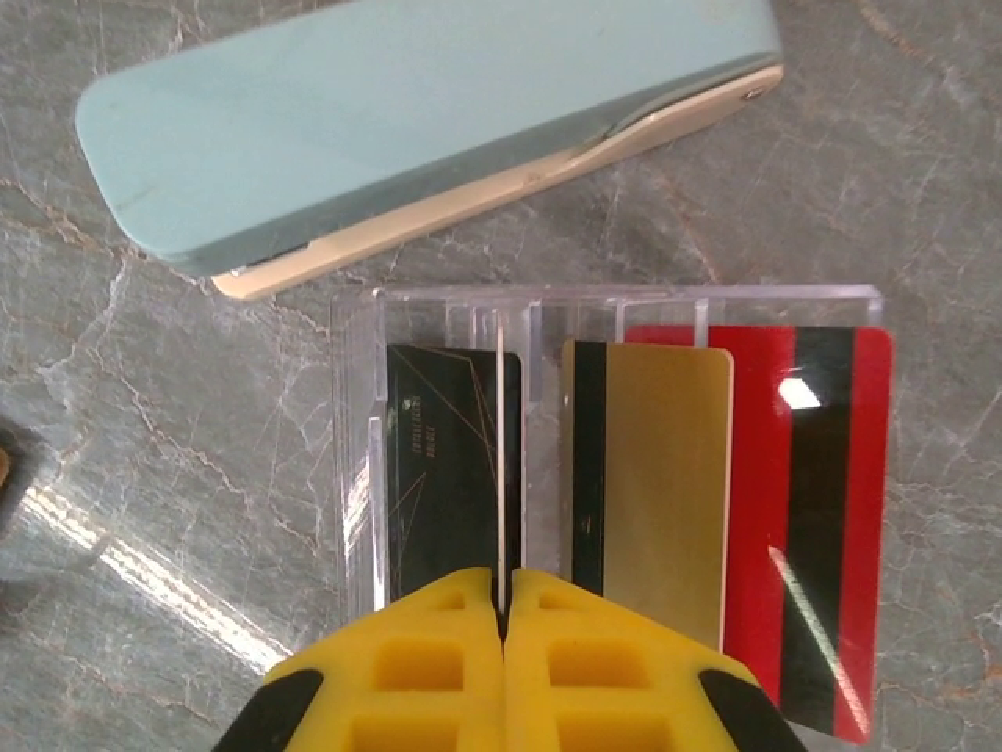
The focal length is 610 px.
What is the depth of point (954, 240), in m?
0.185
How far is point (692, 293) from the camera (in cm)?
18.0
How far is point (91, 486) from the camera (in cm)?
17.1
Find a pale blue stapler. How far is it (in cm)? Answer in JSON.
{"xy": [279, 152], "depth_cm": 10.8}
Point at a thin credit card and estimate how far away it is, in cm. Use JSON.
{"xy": [811, 387], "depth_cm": 12.3}
